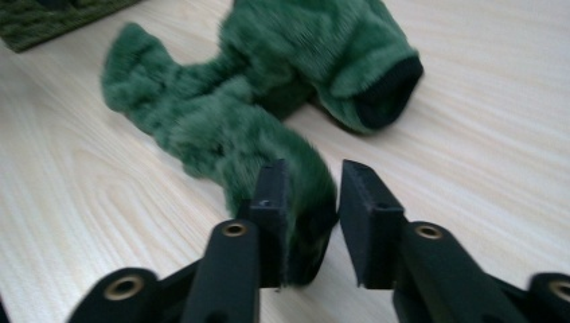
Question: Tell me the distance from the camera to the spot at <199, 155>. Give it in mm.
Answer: ~173 mm

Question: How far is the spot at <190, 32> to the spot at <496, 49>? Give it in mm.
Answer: ~285 mm

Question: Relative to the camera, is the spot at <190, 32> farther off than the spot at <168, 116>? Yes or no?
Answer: yes

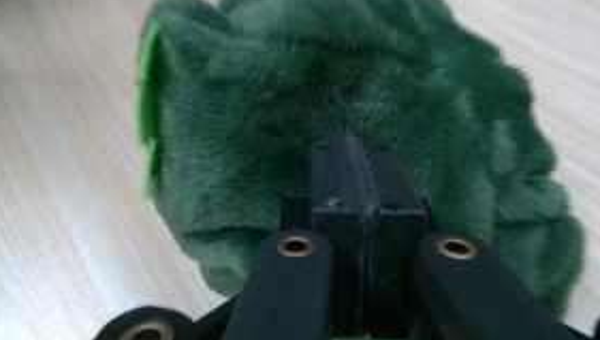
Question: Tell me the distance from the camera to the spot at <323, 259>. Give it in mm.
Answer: ~67 mm

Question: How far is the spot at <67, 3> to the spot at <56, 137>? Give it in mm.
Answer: ~111 mm

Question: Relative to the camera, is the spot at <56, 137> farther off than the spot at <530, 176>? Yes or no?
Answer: yes

